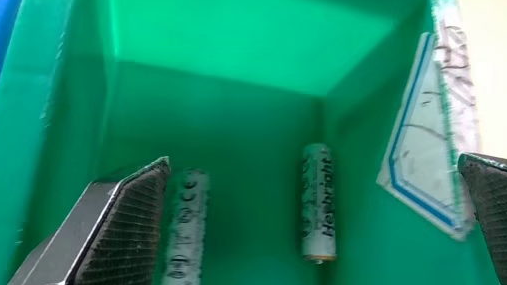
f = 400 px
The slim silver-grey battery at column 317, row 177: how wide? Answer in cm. Around 1.4 cm across.
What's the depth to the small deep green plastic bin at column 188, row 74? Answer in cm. Depth: 18.5 cm.
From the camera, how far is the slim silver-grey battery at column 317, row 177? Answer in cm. 17.9 cm, roughly.
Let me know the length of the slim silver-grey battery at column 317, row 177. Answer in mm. That's around 53 mm.
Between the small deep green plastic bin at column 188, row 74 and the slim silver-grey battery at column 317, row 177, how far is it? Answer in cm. It comes to 7.7 cm.
